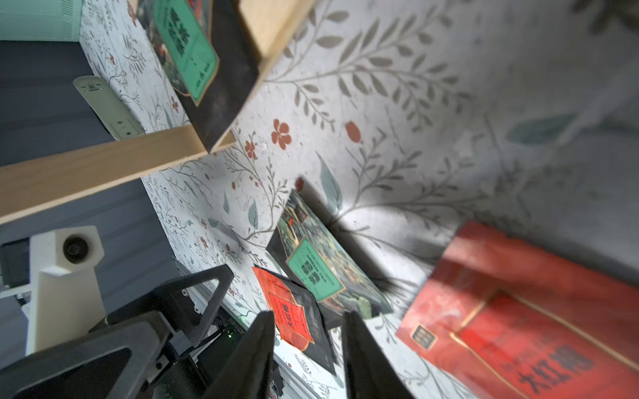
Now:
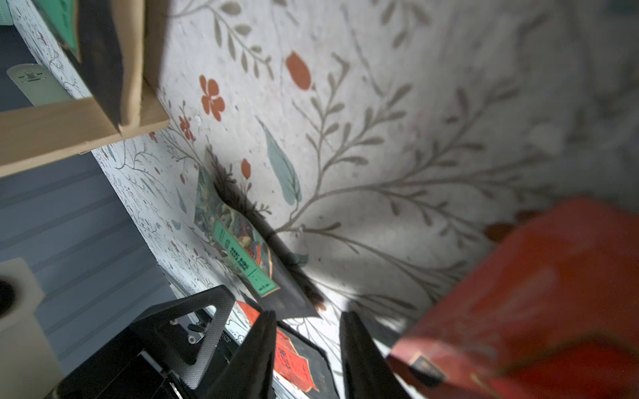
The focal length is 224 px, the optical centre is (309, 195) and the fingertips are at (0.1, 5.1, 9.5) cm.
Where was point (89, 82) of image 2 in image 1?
[194, 117]
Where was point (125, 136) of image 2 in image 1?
[209, 153]
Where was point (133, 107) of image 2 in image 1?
[222, 136]
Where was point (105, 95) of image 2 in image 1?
[209, 129]
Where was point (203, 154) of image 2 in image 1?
[261, 169]
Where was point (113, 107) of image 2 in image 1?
[213, 137]
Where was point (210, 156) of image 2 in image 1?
[268, 171]
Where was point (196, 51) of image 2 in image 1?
[275, 104]
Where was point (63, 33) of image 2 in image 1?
[190, 88]
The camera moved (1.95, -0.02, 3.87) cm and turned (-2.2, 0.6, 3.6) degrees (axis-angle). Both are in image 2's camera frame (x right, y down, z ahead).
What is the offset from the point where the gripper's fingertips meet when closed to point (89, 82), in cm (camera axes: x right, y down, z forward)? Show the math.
Same point in image 1: (194, 117)
Lens distortion: small
With the camera's turn undone = (194, 117) rotated by (2.2, -0.6, -3.6) degrees = (184, 114)
Shift in x = 184 - 89 = 95 px
Pixels from centre = 184 - 309 = -125 px
Depth = (focal length × move right - pixels from centre × move ahead) / shift = (224 × 1.95 - (-125) × 3.87) / 95 = (436.8 - (-483.75)) / 95 = 920.55 / 95 = 9.7 cm
Right of the camera ≈ -9.6 cm
Down from the camera ≈ -4.6 cm
From the fingertips = (right, down, depth) - fingertips = (-9.6, -4.6, 9.7) - (0.1, 5.1, 9.5) = (-9.7, -9.7, 0.2) cm
Would the fingertips close on that exact spot? no
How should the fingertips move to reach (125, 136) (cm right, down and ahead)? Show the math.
Same point in image 1: (209, 153)
Lens distortion: small
With the camera's turn undone = (209, 153) rotated by (2.2, -0.6, -3.6) degrees = (203, 150)
Shift in x = 203 - 125 = 78 px
Pixels from centre = 203 - 309 = -106 px
Depth = (focal length × move right - pixels from centre × move ahead) / shift = (224 × 1.95 - (-106) × 3.87) / 78 = (436.8 - (-410.22)) / 78 = 847.02 / 78 = 10.9 cm
Right of the camera ≈ -8.9 cm
Down from the camera ≈ -2.7 cm
From the fingertips = (right, down, depth) - fingertips = (-8.9, -2.7, 10.9) - (0.1, 5.1, 9.5) = (-9.0, -7.8, 1.4) cm
Would the fingertips close on that exact spot? no
